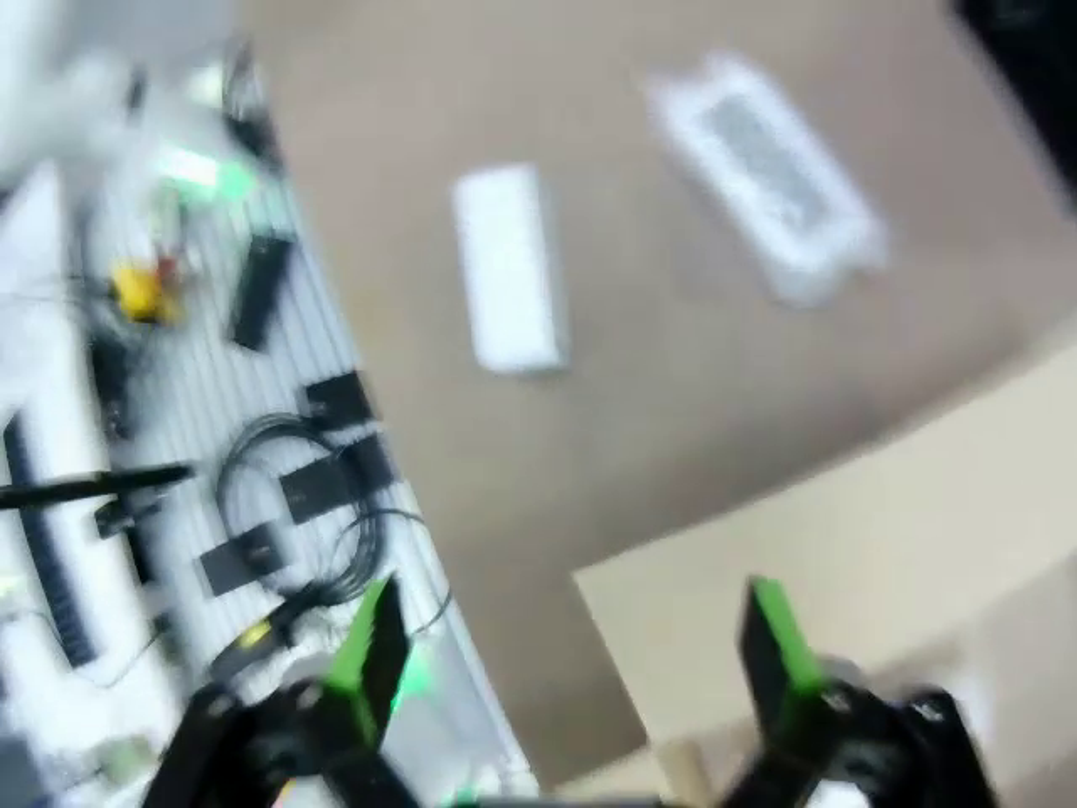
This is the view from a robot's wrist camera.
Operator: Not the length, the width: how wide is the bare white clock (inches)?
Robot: 2.5 inches
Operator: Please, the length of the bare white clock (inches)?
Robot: 5.5 inches
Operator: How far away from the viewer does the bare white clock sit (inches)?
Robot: 15.0 inches
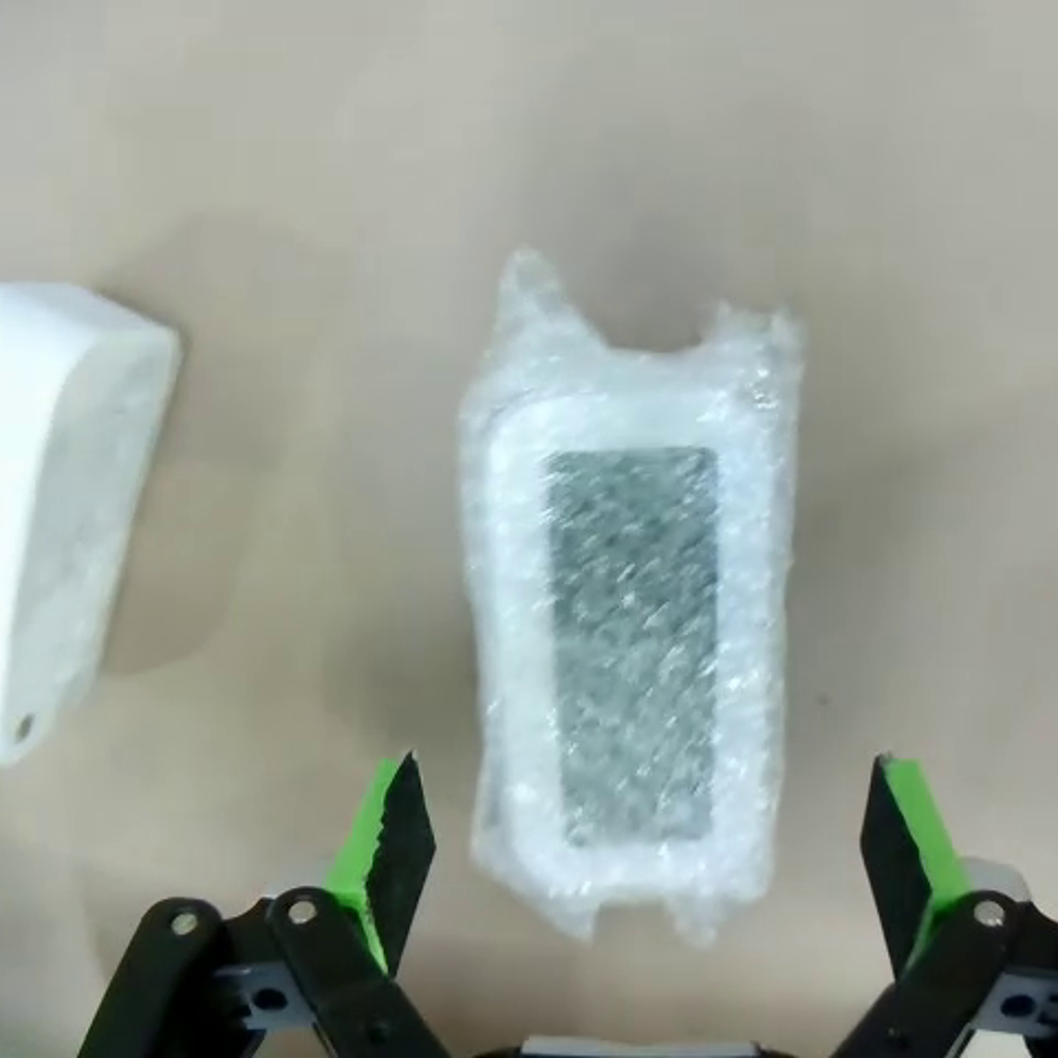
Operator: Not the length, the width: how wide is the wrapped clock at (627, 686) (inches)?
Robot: 3.1 inches
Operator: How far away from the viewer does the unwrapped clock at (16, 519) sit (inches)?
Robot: 6.4 inches
